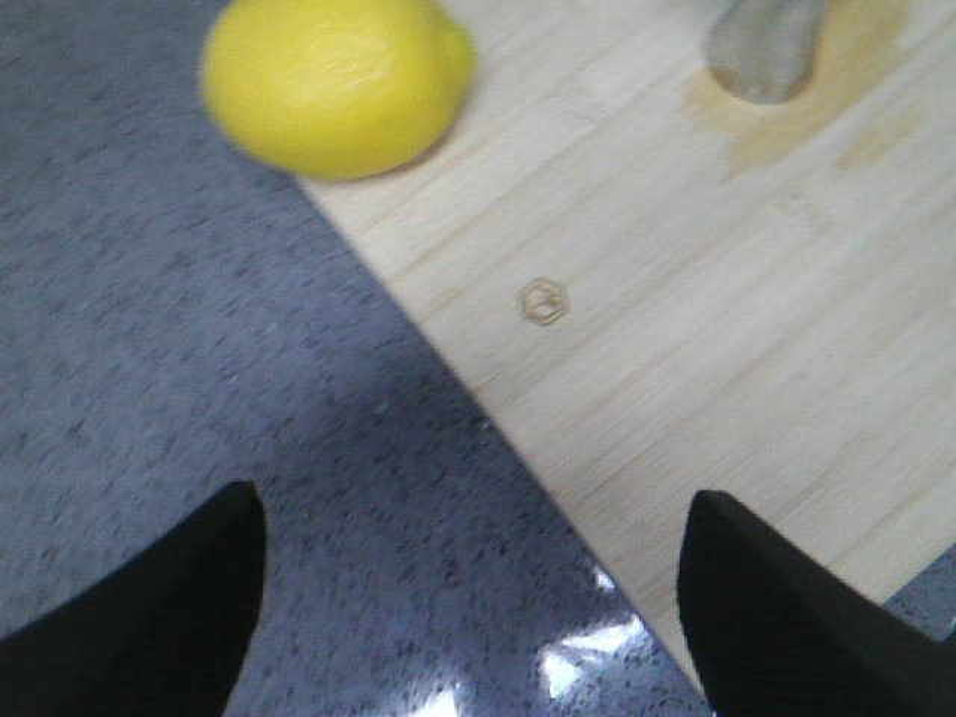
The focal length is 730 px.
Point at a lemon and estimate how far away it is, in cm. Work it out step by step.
Pixel: (330, 88)
Edges: (200, 89), (465, 89)
Span in the image = 465 - 200 = 265 px
True span ~ 8.3 cm
Distance = focal length * true span / span in the image = 730 * 8.3 / 265 = 22.9 cm
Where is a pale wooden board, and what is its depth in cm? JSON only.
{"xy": [752, 344], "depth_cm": 25.0}
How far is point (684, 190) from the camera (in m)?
0.264
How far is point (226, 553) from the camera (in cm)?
9.5
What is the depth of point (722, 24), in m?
0.278
